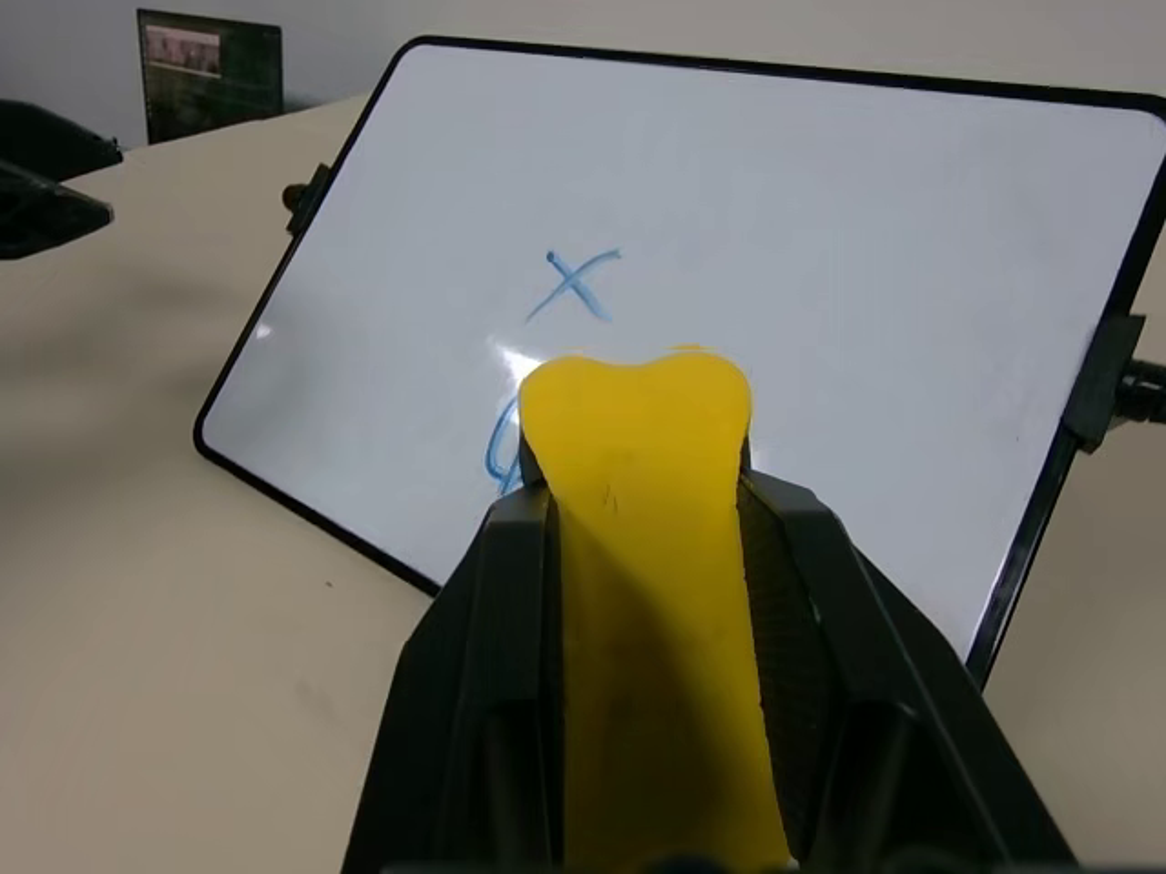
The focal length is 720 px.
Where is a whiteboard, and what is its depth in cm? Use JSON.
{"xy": [900, 255], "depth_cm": 19.8}
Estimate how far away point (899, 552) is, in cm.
17.7
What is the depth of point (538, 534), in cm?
8.0
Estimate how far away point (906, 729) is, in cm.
6.0
